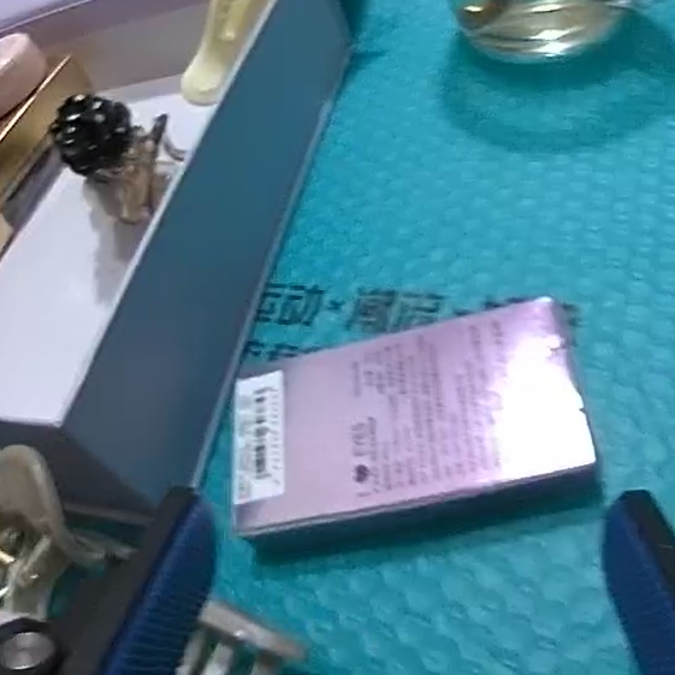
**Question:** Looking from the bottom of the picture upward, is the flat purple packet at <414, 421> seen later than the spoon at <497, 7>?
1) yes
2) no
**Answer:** 2) no

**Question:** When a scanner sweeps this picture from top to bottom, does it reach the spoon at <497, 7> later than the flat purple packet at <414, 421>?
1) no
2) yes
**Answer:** 1) no

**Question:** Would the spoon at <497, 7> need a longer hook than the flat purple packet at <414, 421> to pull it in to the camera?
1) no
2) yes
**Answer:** 2) yes

